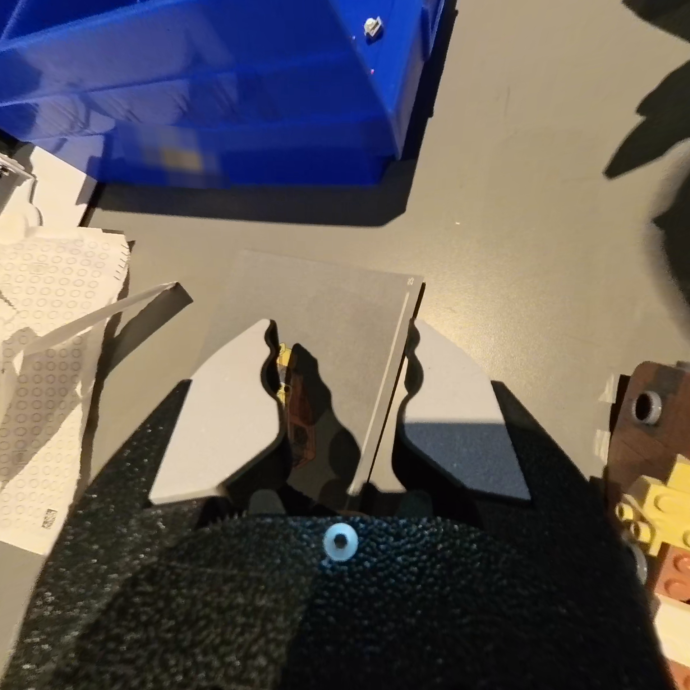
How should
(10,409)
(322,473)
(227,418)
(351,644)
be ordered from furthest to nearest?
(10,409) > (322,473) > (227,418) > (351,644)

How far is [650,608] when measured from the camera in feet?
0.279

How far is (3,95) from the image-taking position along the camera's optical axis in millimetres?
169

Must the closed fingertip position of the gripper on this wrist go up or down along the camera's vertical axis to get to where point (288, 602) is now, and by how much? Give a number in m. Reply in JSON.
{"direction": "down", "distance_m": 0.048}

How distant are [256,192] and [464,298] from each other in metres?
0.163

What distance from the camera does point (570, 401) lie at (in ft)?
0.417

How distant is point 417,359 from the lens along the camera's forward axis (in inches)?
3.87

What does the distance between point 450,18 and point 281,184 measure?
0.151 metres

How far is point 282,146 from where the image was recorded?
0.522ft

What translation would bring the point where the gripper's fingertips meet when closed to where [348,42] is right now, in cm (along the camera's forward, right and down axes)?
(-4.4, 0.2, -9.2)

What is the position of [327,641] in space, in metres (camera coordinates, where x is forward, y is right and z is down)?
(0.039, -0.002, 0.040)

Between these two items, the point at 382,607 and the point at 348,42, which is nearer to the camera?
the point at 382,607

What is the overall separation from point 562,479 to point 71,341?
0.274 m

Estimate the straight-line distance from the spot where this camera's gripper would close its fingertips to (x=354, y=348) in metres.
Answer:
0.021

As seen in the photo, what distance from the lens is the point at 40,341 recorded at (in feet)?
0.554

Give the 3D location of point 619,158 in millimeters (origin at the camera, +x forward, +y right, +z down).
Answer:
(141, 134, -91)

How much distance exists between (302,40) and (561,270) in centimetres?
14.3

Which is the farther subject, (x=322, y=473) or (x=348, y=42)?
(x=322, y=473)

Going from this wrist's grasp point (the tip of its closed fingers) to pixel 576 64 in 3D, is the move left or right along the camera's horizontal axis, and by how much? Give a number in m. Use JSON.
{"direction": "right", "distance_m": 0.126}

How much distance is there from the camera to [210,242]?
211mm

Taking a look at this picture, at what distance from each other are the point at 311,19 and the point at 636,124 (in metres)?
0.161

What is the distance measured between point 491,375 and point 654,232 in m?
0.096

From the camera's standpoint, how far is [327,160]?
0.163 m

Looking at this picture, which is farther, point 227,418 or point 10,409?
point 10,409

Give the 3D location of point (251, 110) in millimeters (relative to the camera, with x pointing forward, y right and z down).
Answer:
(138, -44, -111)

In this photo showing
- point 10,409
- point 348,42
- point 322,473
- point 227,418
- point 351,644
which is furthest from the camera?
point 10,409

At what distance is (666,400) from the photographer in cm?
9.4
